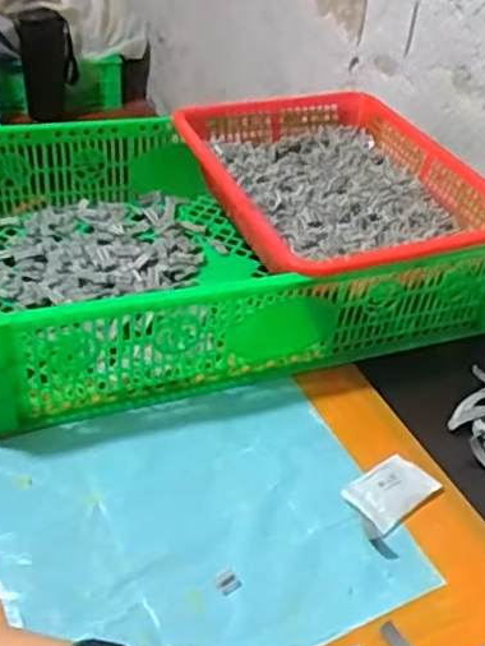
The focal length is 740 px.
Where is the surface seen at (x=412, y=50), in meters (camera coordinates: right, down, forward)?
(0.197, -0.315, 0.852)

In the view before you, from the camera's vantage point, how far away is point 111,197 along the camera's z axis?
74.1 centimetres

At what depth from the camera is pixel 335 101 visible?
80.7 centimetres

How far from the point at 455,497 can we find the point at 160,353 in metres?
0.231

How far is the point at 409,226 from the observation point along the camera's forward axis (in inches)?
26.49

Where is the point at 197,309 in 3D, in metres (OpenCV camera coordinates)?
(-0.032, -0.009, 0.525)

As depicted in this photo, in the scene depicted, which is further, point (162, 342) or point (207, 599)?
point (162, 342)

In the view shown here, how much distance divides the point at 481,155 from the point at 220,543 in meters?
0.503

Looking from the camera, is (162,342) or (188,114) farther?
(188,114)

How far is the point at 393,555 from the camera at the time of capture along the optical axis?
1.511 feet

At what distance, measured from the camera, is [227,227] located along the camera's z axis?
736 millimetres

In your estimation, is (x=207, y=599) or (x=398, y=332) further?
(x=398, y=332)

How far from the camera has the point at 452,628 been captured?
0.425 meters

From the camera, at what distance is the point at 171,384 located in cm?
56.1

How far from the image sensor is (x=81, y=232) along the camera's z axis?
2.289 ft

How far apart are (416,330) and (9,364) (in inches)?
13.34

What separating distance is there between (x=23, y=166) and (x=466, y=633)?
528 millimetres

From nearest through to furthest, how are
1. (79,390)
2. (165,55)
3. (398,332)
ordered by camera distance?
(79,390) → (398,332) → (165,55)

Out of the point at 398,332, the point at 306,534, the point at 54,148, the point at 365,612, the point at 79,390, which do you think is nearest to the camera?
the point at 365,612

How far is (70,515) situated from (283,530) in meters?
0.133

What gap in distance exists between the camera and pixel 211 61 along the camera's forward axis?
1.358 meters

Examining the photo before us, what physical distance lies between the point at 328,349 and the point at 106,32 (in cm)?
111.9

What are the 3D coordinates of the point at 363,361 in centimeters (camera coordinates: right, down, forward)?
(10.1, 3.3, 61.8)
